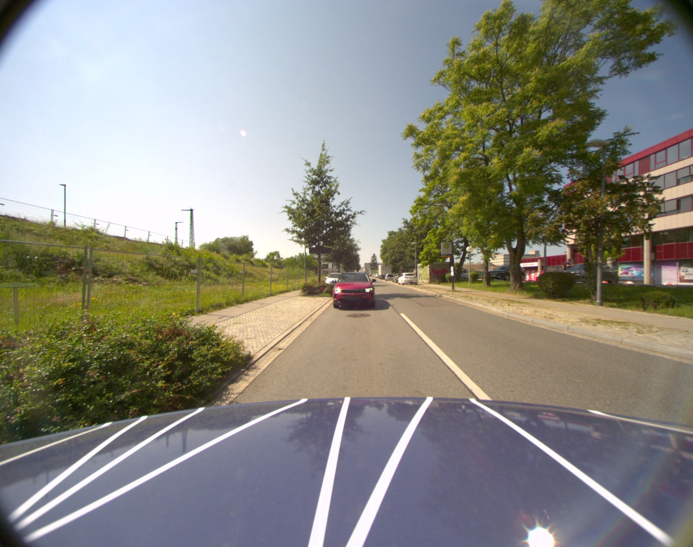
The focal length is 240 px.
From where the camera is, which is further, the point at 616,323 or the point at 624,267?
the point at 624,267

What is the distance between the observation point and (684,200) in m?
30.1

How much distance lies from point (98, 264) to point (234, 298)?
1101cm

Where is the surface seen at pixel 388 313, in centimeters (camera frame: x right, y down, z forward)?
(164, 150, 974)

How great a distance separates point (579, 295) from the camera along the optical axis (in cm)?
1201

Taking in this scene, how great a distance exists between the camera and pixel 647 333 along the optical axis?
5645 millimetres

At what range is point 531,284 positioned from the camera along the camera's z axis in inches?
709

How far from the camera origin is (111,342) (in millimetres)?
3274

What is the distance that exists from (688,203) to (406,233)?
35408 mm

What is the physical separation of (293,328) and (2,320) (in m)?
7.06

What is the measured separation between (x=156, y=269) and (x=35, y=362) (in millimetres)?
21427

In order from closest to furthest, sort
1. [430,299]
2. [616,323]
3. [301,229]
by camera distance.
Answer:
[616,323] < [430,299] < [301,229]

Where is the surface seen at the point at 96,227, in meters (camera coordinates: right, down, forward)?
(-25.91, -5.05, 25.07)

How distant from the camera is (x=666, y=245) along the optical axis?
32.2 meters

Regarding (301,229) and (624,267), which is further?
(624,267)

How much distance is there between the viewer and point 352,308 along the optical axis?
11.6 meters

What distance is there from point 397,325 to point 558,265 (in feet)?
195

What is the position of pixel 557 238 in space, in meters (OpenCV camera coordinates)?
(7.87, -1.40, 9.14)

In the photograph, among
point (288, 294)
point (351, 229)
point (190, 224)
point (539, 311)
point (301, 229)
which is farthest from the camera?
point (190, 224)

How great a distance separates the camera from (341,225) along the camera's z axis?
1588cm

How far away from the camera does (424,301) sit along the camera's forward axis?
13285mm

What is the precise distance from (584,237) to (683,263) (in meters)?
40.4
